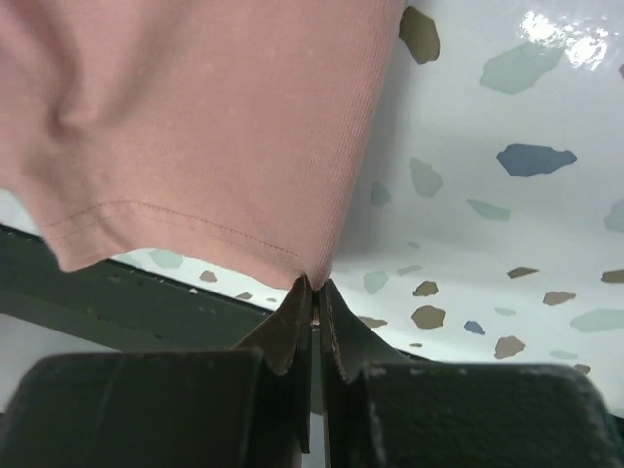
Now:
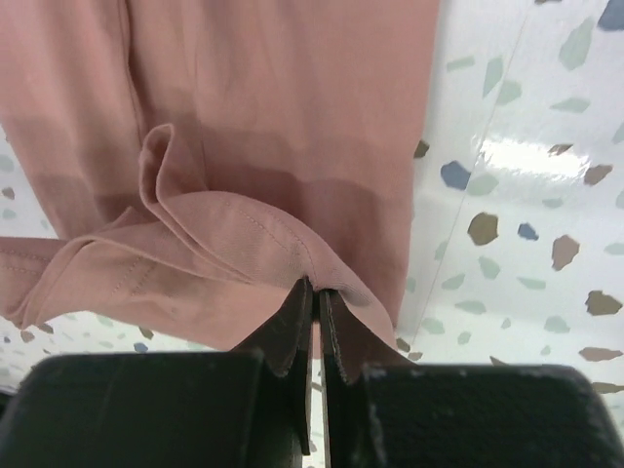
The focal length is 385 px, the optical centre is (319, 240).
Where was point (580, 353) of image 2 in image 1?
out of view
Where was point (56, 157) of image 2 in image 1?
out of view
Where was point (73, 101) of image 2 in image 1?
out of view
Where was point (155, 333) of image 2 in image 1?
out of view
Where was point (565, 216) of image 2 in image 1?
out of view
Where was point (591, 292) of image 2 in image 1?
out of view
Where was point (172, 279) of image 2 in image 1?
out of view
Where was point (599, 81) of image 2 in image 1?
out of view
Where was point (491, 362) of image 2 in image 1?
on the gripper
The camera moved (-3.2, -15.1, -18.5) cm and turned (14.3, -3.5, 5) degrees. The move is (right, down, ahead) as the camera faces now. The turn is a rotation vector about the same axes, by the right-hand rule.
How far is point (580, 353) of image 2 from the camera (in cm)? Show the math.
Same point in image 1: out of view, so can't triangulate
Depth by eye ≈ 22.0 cm
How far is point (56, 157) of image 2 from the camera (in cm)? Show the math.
Same point in image 1: out of view, so can't triangulate
Depth by eye ≈ 21.9 cm
